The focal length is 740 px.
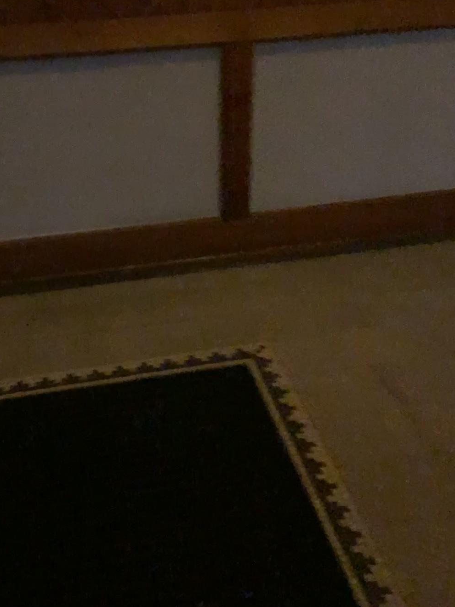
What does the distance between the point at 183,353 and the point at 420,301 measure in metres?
0.91

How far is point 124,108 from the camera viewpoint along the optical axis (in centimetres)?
255

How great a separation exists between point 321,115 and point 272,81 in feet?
0.79

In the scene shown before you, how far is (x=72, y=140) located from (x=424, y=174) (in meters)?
1.40

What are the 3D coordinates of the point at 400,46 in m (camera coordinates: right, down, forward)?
(0.63, -0.93, 2.66)

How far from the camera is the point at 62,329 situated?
2.57 metres

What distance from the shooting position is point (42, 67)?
7.86 ft

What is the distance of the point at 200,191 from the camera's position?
278cm

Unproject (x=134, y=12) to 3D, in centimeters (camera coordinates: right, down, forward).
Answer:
(-30, -95, 235)

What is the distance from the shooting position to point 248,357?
2436mm

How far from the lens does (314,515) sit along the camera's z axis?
1.88 meters

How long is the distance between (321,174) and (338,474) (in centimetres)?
129

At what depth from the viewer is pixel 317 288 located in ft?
9.21

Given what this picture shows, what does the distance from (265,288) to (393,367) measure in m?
0.62

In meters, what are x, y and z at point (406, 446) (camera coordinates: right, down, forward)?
(0.50, 0.40, 2.10)

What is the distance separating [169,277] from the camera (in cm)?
286

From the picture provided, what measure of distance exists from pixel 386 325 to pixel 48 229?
127 centimetres

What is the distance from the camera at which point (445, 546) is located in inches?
71.5
